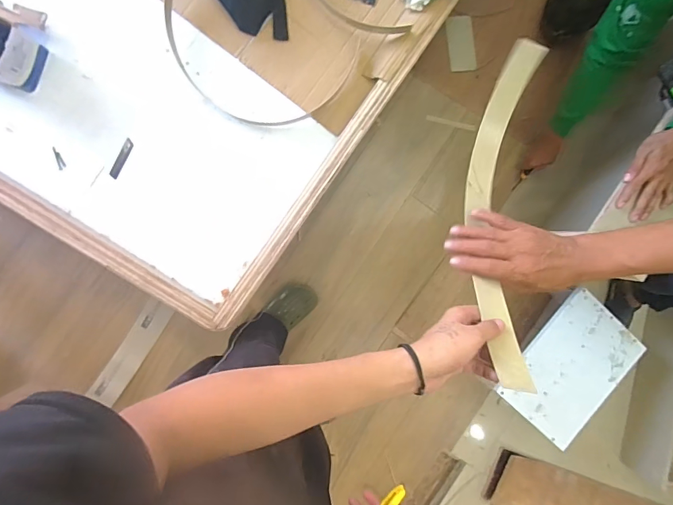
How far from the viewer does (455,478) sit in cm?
137.4

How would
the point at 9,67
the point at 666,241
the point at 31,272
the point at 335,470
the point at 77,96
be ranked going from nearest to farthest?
the point at 666,241 < the point at 9,67 < the point at 77,96 < the point at 31,272 < the point at 335,470

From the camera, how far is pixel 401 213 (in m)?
1.286

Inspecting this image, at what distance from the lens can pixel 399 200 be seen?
1.281m

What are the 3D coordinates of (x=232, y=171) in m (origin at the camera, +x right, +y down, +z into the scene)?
(-0.216, -0.167, 0.864)

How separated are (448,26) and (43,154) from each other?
117.0 centimetres

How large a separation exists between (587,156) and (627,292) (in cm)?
46.2

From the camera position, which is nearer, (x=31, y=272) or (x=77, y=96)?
(x=77, y=96)

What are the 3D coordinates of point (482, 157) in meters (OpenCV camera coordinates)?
(0.204, -0.133, 0.578)

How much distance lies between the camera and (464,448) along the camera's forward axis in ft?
4.474

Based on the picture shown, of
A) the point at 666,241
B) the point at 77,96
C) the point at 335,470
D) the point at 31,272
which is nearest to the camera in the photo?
the point at 666,241

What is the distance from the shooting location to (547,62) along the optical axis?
52.78 inches

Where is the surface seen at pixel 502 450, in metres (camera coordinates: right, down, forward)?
(0.548, 0.654, 1.355)

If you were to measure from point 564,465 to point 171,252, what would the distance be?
4.695 feet

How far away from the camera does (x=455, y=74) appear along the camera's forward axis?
4.379 feet

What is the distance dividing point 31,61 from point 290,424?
83.0cm

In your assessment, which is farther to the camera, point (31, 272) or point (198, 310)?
point (31, 272)

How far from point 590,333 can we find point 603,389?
6.94 inches

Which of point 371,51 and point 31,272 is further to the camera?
point 31,272

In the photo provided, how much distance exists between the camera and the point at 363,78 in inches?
33.82

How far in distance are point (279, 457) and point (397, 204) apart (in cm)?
88.2

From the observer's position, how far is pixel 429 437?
4.495 feet

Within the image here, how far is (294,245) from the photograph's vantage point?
4.216 ft
